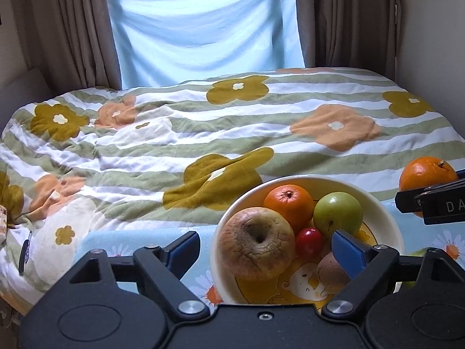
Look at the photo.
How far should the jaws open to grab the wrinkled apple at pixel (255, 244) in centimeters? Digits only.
7.1
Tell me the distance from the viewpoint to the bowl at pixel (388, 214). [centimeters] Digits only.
25.9
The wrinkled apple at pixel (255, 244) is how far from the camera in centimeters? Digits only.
21.7
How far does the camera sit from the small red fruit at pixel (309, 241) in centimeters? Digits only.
24.7
